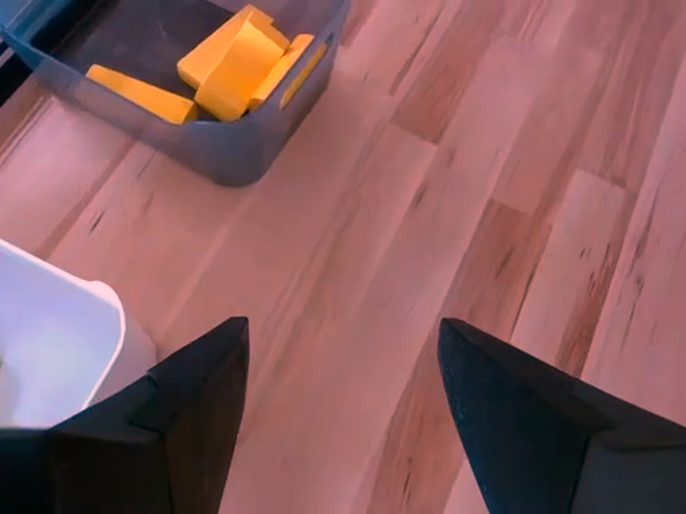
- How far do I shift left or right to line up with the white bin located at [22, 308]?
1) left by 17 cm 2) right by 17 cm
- 1
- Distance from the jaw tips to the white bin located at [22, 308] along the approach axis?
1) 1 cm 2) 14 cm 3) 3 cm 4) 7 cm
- 2
